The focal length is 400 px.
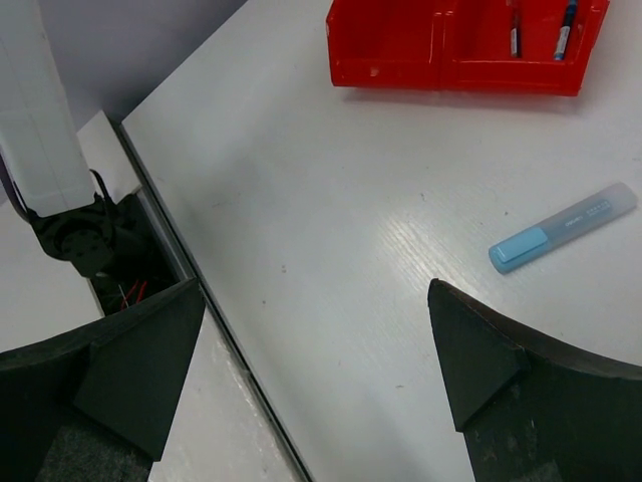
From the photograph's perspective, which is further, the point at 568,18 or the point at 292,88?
the point at 292,88

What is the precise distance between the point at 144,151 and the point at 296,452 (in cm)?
44.8

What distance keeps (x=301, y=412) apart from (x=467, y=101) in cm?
34.3

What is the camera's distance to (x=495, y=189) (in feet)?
1.178

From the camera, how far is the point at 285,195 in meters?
0.445

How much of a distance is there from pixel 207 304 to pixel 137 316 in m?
0.345

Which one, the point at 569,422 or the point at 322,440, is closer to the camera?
the point at 569,422

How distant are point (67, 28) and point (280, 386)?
1.783ft

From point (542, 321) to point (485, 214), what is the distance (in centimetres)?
10.3

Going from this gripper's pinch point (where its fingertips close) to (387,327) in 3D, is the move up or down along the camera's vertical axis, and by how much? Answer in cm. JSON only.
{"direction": "down", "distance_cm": 6.2}

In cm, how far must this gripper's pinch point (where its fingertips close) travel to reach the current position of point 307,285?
25.2

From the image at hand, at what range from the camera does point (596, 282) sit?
12.04 inches

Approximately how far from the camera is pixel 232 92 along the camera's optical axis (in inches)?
20.99

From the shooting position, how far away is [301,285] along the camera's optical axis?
401 mm

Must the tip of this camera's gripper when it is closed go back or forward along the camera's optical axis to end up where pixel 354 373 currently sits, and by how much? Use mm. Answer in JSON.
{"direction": "forward", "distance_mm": 204}

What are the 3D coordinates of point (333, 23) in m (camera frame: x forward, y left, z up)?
(0.399, -0.004, 0.219)

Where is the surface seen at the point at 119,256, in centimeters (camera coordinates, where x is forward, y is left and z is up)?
(43.3, 23.2, -2.0)

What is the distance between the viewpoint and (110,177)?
560mm

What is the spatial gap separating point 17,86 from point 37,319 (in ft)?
1.216

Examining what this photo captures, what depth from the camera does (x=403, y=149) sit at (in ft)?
1.336

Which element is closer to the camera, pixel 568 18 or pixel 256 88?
pixel 568 18

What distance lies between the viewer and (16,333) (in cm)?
53.5

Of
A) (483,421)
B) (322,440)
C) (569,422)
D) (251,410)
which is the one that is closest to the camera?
(569,422)

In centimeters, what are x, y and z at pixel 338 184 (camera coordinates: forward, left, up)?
(42.3, -0.9, 5.8)

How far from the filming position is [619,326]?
29.1 centimetres

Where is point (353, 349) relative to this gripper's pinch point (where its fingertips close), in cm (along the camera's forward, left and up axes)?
(21.1, -2.8, -8.3)

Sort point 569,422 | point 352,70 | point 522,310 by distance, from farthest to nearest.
point 352,70
point 522,310
point 569,422
